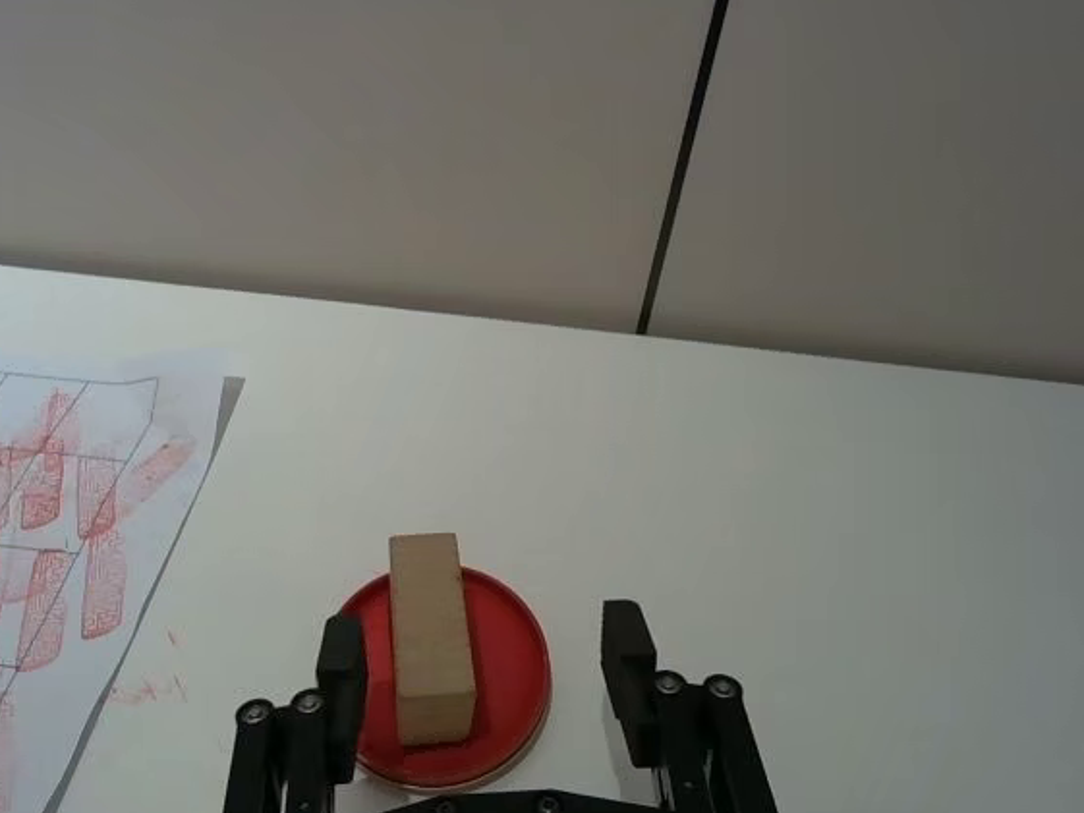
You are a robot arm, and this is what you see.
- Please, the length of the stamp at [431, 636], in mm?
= 57
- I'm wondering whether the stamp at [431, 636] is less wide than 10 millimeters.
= nope
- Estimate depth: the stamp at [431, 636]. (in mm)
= 199
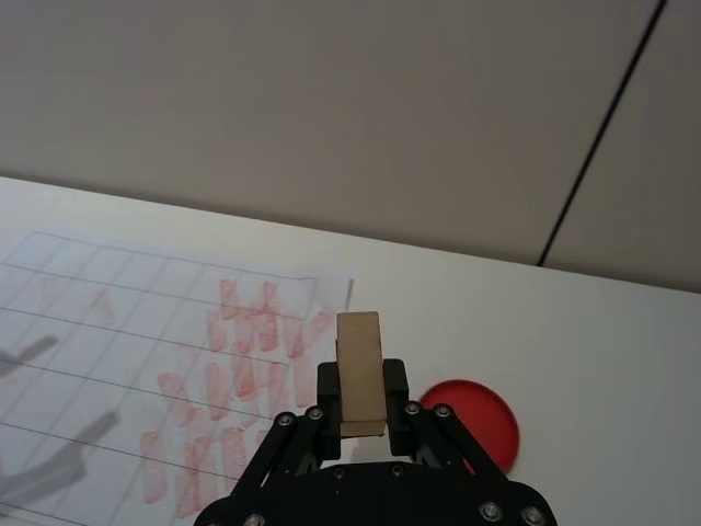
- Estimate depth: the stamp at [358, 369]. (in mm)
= 163
